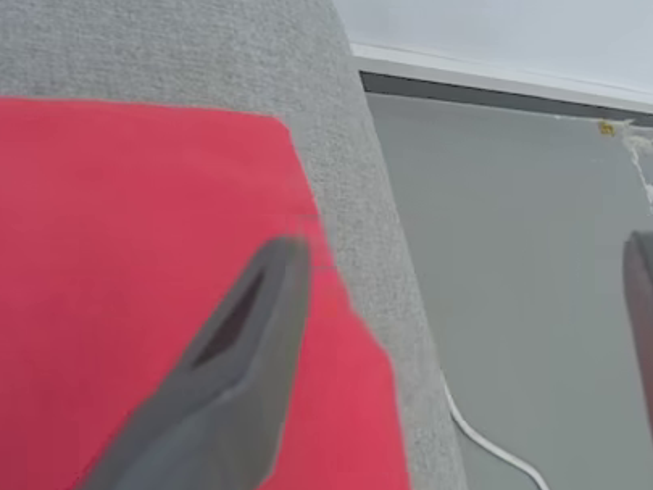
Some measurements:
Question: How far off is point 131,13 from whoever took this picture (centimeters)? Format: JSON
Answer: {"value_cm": 27.7}

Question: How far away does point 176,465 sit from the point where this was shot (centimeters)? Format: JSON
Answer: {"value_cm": 7.6}

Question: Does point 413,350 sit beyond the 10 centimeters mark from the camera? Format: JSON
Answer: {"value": true}

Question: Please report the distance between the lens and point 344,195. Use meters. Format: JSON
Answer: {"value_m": 0.288}

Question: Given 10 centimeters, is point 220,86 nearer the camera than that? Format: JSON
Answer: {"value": false}

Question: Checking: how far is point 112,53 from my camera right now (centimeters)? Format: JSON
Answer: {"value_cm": 26.6}

